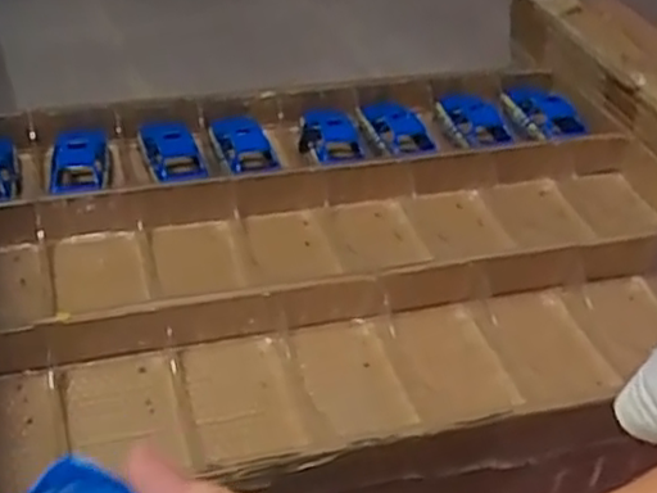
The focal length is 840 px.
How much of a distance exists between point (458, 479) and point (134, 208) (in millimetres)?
349

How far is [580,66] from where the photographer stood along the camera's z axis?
0.971 metres

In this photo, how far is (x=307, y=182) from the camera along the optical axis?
2.484 feet

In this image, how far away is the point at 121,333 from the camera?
0.600 m

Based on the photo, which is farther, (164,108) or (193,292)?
(164,108)

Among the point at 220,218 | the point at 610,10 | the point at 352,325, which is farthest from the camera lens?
the point at 610,10

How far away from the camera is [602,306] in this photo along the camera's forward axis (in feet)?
2.371

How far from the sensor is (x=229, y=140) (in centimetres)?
83.5

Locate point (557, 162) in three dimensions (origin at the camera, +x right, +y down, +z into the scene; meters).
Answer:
(0.226, -0.083, 0.851)

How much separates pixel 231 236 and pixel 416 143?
223 millimetres

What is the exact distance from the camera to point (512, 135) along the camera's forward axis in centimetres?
89.6

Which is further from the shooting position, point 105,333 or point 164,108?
point 164,108

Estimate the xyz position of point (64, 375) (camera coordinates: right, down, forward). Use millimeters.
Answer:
(-189, 93, 595)

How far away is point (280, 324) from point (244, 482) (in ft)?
0.576

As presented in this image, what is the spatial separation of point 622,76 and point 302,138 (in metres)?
0.329

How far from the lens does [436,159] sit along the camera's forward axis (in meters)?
0.801

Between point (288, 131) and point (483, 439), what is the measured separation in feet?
1.440

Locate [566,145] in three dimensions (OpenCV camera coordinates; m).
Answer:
(0.235, -0.100, 0.853)

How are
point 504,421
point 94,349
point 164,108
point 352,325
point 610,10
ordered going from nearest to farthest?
point 504,421
point 94,349
point 352,325
point 164,108
point 610,10

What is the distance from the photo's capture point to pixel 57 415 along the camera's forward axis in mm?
544

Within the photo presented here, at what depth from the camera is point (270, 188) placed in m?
0.747

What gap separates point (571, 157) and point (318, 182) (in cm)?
27.0

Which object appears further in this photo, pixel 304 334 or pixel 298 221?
pixel 298 221
